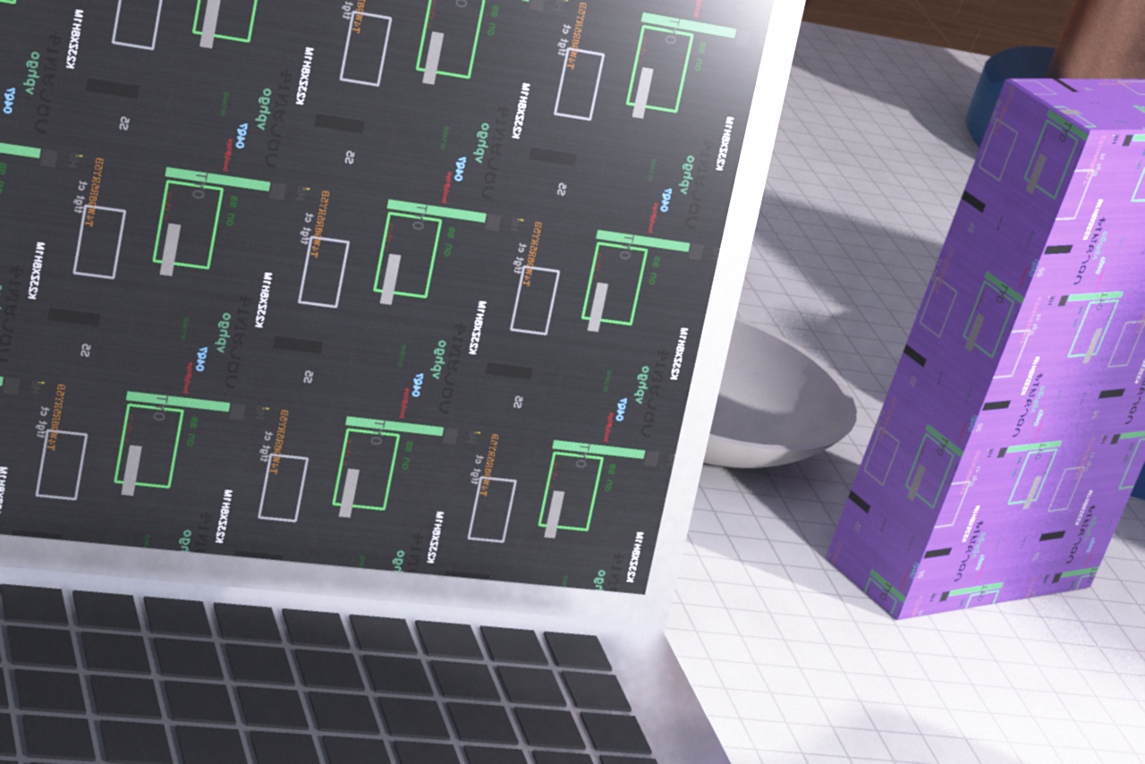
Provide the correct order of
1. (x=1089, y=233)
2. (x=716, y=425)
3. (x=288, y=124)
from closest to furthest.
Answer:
(x=288, y=124) → (x=1089, y=233) → (x=716, y=425)

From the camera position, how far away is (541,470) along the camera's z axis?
2.519ft

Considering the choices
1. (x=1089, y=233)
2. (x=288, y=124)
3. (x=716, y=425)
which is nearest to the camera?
(x=288, y=124)

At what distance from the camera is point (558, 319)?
75.7 cm

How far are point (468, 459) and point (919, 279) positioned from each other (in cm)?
40.5

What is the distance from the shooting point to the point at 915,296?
3.623ft

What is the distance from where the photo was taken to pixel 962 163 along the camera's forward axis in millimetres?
1264

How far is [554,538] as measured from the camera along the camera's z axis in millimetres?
775

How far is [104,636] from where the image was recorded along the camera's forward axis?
0.708 meters

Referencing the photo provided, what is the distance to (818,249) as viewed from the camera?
1.120 meters

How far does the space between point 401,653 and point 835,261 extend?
420mm

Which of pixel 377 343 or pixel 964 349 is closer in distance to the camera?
pixel 377 343

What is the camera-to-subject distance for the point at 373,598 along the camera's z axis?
0.762m

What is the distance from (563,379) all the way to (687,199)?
0.198 ft

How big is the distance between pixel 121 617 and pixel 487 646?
0.337 feet

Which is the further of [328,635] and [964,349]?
[964,349]

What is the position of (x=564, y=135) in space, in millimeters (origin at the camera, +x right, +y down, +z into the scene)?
(-2, -66, 744)

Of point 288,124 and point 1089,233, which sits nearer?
point 288,124

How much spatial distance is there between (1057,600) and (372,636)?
26.7cm

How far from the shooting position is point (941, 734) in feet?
2.651

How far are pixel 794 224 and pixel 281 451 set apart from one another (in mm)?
438

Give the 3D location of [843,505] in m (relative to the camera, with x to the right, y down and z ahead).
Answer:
(0.091, 0.041, 0.922)

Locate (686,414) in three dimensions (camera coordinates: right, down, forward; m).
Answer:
(0.032, 0.009, 0.779)
